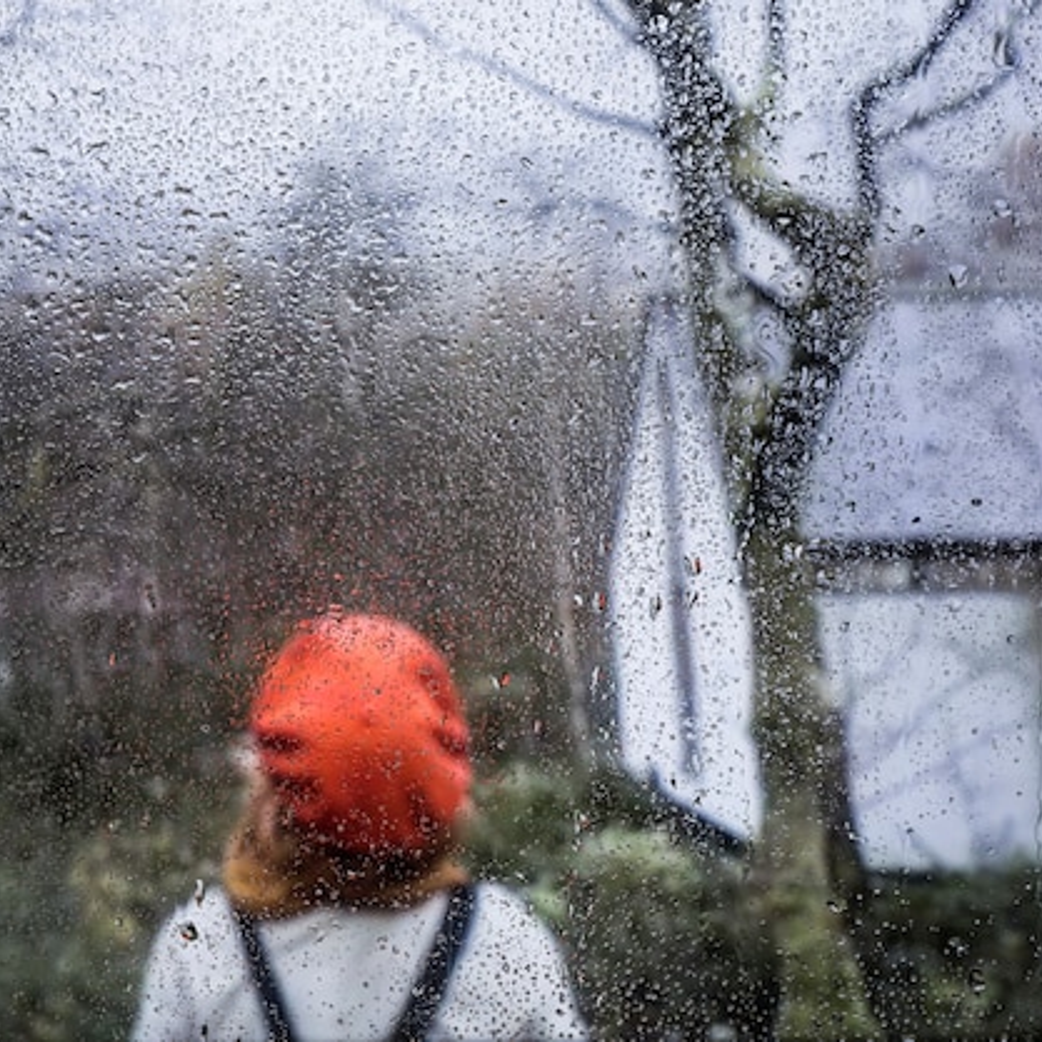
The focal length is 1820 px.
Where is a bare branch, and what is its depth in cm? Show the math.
Pixel: (963, 98)
Edges: (878, 143), (1015, 53)
Span in the image = sqrt((1015 - 878)^2 + (143 - 53)^2) = 164 px
Physical span ≈ 36.1 cm
Distance = focal length * physical span / span in the image = 1820 * 36.1 / 164 = 400.6 cm
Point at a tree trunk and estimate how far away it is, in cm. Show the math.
Pixel: (800, 800)
Edges: (770, 525), (825, 1035)
Span in the image = sqrt((825 - 770)^2 + (1035 - 525)^2) = 513 px
Physical span ≈ 109.8 cm
Distance = focal length * physical span / span in the image = 1820 * 109.8 / 513 = 389.5 cm
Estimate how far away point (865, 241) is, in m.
3.98
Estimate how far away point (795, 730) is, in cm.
390.5
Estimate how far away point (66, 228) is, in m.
3.92
